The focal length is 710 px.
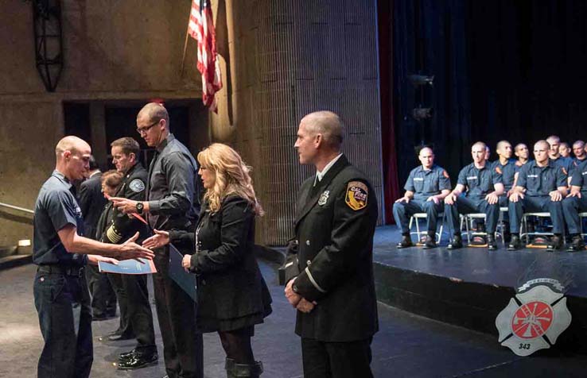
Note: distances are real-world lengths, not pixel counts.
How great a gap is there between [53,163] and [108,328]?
20.7 ft

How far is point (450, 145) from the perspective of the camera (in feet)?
40.7

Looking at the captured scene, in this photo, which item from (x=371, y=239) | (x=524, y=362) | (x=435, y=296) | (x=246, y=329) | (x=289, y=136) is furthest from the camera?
(x=289, y=136)

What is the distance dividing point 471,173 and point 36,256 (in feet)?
20.1

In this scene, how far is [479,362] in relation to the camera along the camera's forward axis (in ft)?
16.7

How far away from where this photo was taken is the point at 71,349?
4117mm

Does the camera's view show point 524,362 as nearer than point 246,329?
No

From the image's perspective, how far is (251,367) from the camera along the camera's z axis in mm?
3832

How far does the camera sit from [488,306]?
5746 mm

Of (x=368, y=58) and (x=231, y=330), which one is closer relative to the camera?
(x=231, y=330)

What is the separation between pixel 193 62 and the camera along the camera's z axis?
12.5 metres

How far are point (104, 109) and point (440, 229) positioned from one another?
673 centimetres

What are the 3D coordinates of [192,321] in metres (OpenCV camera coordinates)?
(-0.62, 0.81, 4.34)

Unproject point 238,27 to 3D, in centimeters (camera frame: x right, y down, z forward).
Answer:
(-88, -257, 1123)

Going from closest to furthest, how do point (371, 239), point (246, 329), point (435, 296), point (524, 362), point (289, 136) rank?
1. point (371, 239)
2. point (246, 329)
3. point (524, 362)
4. point (435, 296)
5. point (289, 136)

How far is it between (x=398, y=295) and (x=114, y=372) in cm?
301

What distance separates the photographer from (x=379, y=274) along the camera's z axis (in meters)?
7.32

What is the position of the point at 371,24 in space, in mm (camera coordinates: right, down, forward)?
(1172, -2469, 10562)

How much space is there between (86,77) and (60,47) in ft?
2.10

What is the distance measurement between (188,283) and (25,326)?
334 cm

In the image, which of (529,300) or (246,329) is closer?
(246,329)

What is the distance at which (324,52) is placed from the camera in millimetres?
10242

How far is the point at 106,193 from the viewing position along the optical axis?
6.18 meters
